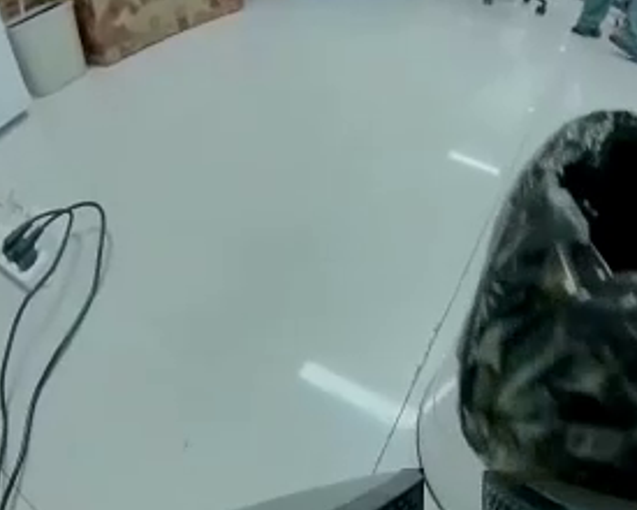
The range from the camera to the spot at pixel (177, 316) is 446 mm.
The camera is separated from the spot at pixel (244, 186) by 591 mm.
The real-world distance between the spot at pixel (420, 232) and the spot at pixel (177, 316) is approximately 342 mm.
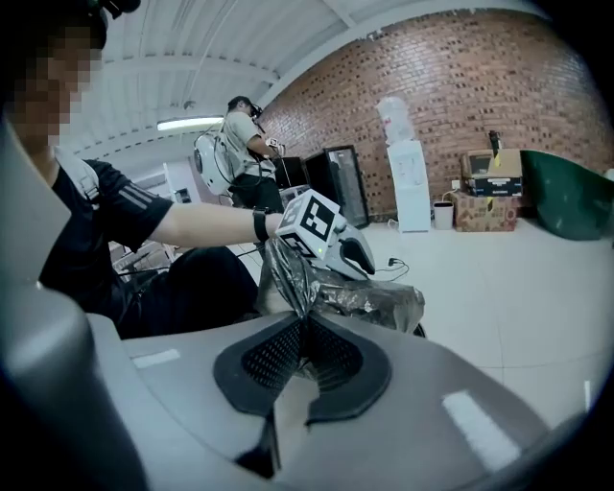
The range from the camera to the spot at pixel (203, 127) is 1852 mm.
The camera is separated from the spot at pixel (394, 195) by 1565 mm.
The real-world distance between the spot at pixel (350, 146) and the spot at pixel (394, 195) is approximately 797 mm.
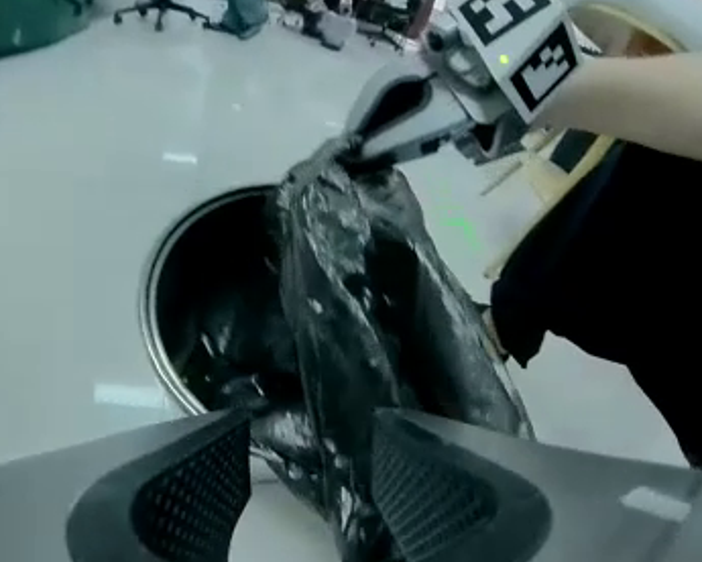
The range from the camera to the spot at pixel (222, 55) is 1284 mm.
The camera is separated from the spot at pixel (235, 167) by 741 mm.
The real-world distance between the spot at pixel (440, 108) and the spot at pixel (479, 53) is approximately 48 mm.
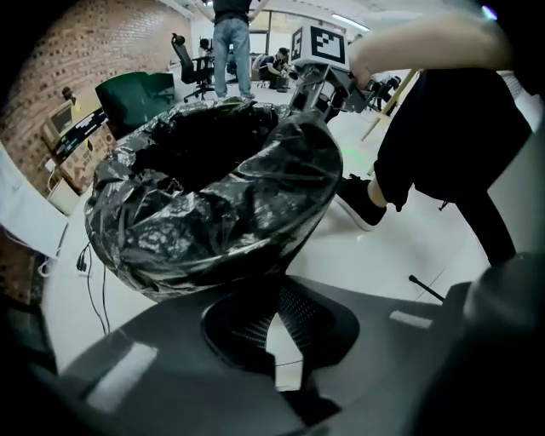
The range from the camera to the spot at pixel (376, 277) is 323 mm.
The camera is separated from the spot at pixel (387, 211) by 471 mm.
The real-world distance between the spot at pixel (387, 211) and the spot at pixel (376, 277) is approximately 318 mm.
